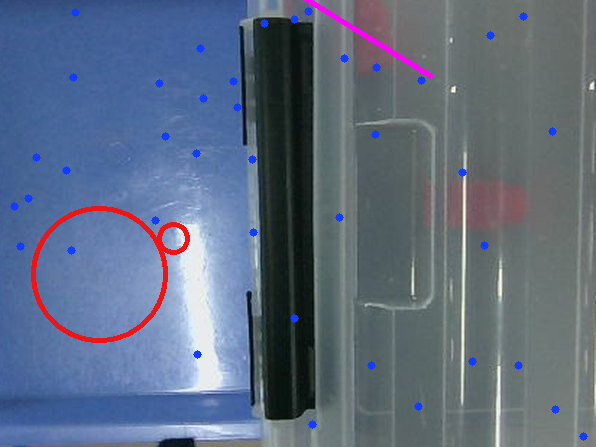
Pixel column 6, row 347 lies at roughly 494 millimeters from the camera.
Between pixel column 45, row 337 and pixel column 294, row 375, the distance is 255 millimeters.
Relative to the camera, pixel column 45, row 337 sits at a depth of 491 millimeters.
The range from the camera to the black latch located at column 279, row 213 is 299 millimeters.
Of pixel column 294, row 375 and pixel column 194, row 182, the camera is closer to pixel column 294, row 375.
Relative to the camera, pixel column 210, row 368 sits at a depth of 486 millimeters.
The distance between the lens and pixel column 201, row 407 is 481 millimeters.
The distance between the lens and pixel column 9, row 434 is 477 millimeters.
